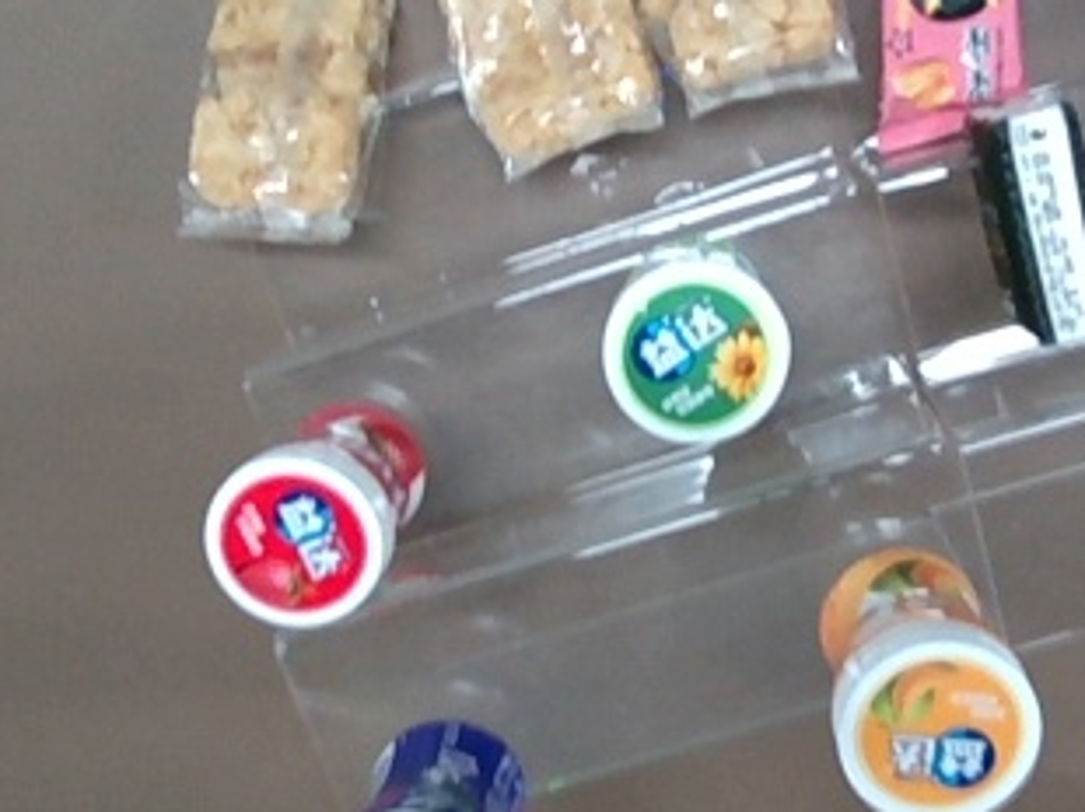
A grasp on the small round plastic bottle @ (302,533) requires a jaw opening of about 2 in.
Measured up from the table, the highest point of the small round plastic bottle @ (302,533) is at 7 in.
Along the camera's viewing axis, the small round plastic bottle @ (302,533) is 16 in out.
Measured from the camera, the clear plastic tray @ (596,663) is 24 in away.
